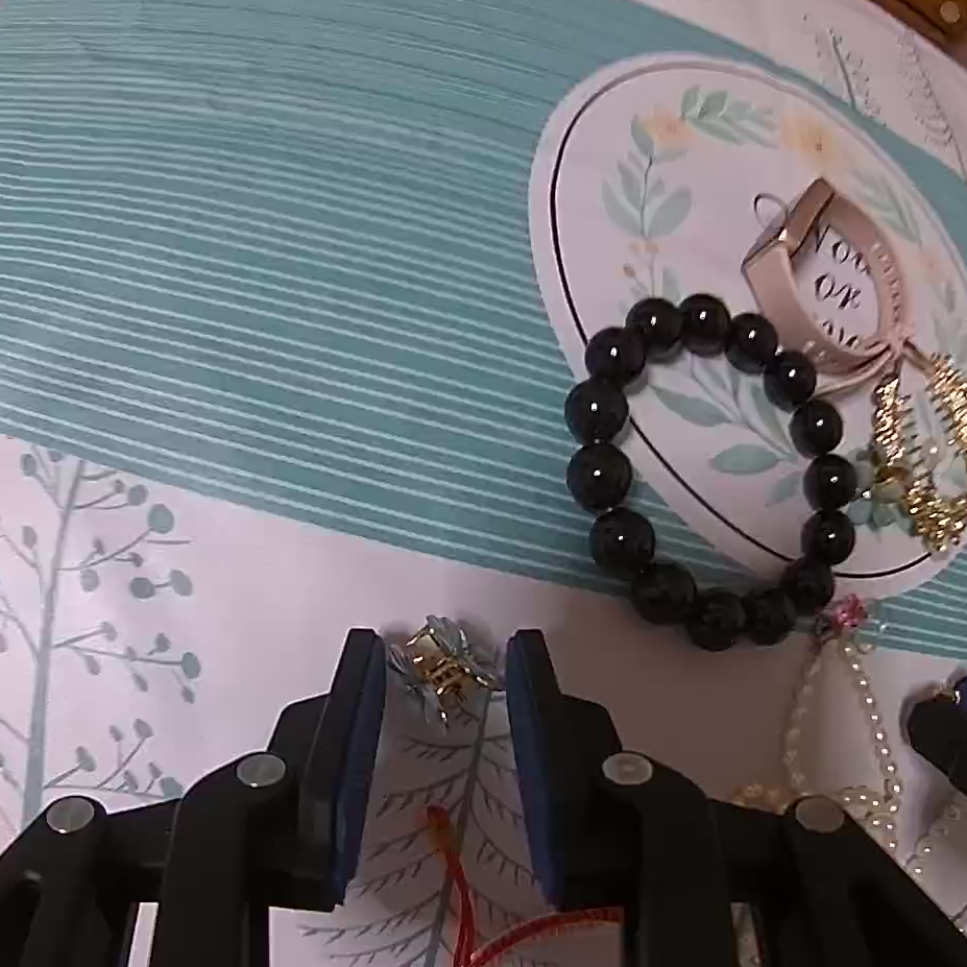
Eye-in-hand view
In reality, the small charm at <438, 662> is 0.7in wide.
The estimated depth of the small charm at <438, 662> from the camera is 5.2in.
